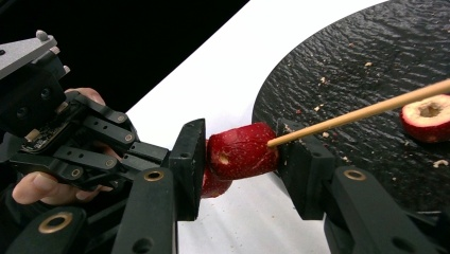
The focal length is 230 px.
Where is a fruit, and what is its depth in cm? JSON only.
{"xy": [242, 158], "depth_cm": 8.9}
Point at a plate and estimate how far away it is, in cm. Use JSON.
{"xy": [377, 55], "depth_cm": 20.1}
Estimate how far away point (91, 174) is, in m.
0.158
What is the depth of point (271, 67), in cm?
31.1
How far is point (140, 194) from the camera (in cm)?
5.9
